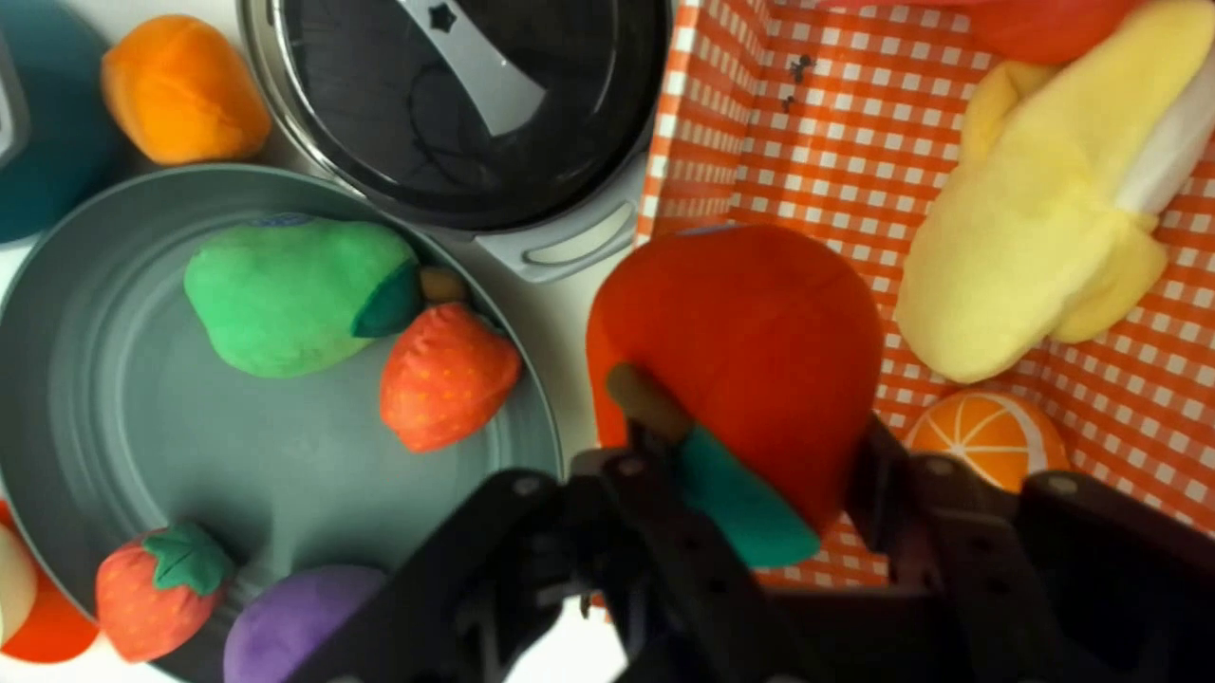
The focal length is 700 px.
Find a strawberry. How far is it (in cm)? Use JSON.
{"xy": [162, 577], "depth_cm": 30.1}
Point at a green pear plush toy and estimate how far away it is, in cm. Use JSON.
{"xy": [301, 281], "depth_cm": 24.6}
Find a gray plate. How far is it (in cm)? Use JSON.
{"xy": [154, 439], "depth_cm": 32.8}
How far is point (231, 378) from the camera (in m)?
0.317
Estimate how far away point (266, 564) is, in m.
0.340
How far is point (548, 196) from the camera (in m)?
0.205
